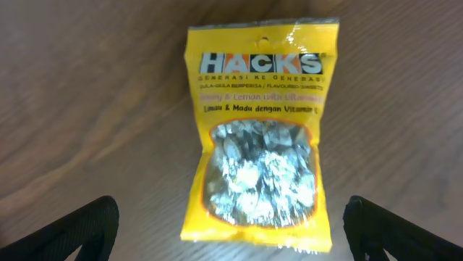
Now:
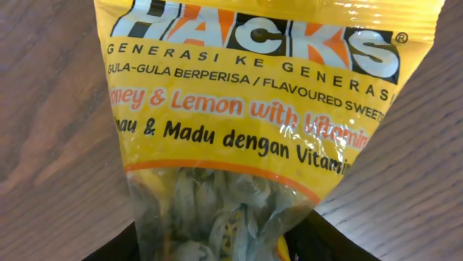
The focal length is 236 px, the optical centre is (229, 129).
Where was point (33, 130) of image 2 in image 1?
[94, 127]
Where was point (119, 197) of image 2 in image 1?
[148, 168]
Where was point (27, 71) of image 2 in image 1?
[95, 91]
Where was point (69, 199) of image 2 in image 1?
[113, 171]
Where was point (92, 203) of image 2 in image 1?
[129, 173]
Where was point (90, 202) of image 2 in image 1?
[128, 173]
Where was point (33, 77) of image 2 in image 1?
[99, 95]
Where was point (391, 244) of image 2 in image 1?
hidden
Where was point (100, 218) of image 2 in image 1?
[134, 183]
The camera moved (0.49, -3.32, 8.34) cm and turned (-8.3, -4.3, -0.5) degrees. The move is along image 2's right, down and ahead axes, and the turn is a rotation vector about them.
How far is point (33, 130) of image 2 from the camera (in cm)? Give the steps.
In image 1: (94, 127)
Lens distortion: small
With the camera's turn undone = (94, 127) rotated by (8.3, 4.3, 0.5) degrees = (115, 92)
Shift in x = 115 − 33 = 82 px
Pixels from centre = 115 − 229 = -114 px
Depth = (focal length × move right − pixels from centre × move ahead) / shift = (236 × 0.49 − (-114) × 8.34) / 82 = (115.64 − (-950.76)) / 82 = 1066.4 / 82 = 13.0 cm
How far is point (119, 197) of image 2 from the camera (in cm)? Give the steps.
In image 1: (148, 168)
Lens distortion: small
With the camera's turn undone = (148, 168) rotated by (8.3, 4.3, 0.5) degrees = (168, 132)
Shift in y = 132 − 197 = -65 px
Pixels from centre = 132 − 129 = 3 px
Depth = (focal length × move down − pixels from centre × move ahead) / shift = (236 × (-3.32) − 3 × 8.34) / (-65) = (-783.52 − 25.02) / (-65) = -808.54 / (-65) = 12.4 cm
